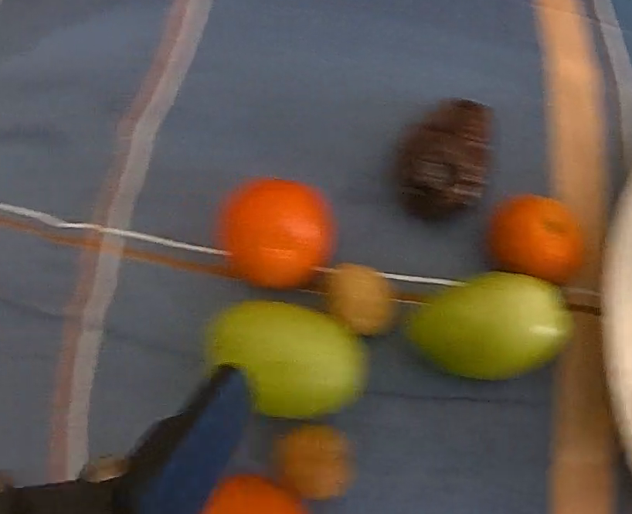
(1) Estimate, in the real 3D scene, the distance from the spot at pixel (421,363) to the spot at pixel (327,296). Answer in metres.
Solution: Best guess: 0.044 metres.
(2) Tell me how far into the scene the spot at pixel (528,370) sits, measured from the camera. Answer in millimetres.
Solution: Roughly 169 millimetres from the viewpoint.
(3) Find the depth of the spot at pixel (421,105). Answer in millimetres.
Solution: It's roughly 206 millimetres from the lens.
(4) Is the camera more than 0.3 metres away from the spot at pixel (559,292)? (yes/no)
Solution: No
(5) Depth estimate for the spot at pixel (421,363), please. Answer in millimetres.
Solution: I'd say 174 millimetres.
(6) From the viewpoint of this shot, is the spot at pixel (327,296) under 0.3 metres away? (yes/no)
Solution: Yes
